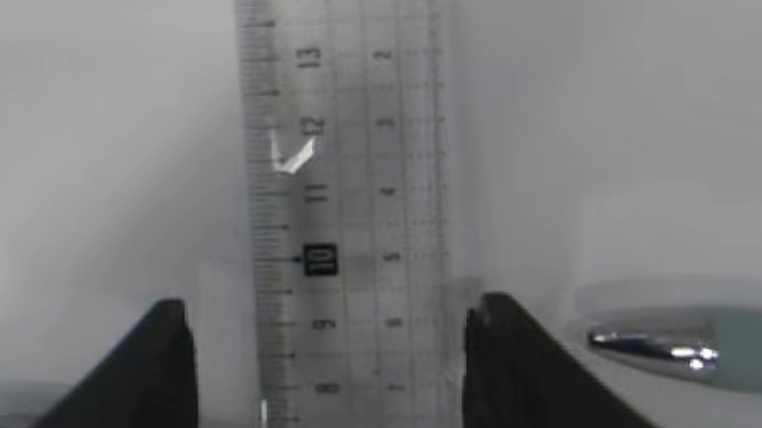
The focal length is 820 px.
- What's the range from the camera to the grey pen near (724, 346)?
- ~4.6 inches
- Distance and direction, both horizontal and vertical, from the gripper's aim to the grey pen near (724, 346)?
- right by 2.2 inches / down by 0.0 inches
